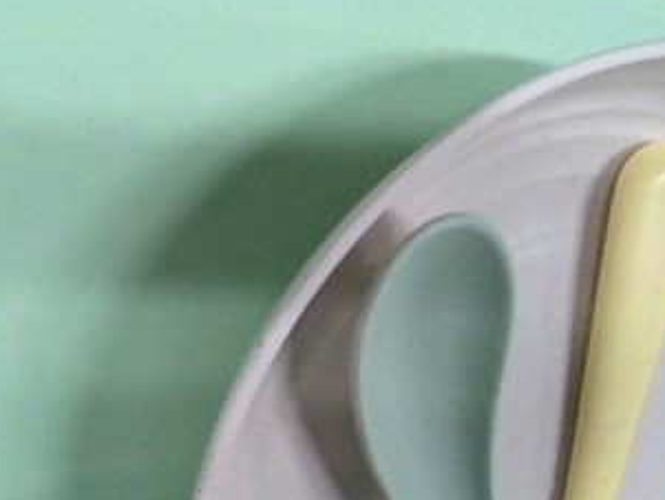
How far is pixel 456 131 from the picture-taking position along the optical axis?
15.1 centimetres

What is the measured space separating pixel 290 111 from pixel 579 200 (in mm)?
66

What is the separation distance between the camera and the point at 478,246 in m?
0.166

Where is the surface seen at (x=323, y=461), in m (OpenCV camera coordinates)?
(-0.002, 0.043, 0.174)

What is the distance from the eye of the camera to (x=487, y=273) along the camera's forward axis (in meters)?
0.169

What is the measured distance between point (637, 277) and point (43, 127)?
0.129 metres

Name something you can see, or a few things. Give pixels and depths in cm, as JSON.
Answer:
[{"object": "spoon", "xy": [438, 381], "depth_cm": 16.9}, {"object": "fork", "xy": [613, 403], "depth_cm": 20.2}]

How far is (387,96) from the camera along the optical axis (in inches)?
7.12

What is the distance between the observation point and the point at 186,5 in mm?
159

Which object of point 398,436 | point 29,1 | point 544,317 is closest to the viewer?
point 29,1

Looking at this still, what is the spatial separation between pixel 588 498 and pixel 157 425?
0.346 feet

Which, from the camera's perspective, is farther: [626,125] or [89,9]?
[626,125]

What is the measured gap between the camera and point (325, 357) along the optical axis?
16.9 centimetres

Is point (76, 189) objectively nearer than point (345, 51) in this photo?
Yes

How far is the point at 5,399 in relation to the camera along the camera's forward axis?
0.152m

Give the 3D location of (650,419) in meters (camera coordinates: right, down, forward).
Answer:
(0.078, 0.042, 0.218)

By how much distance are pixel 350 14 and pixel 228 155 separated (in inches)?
1.48

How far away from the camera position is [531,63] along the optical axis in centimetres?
19.6
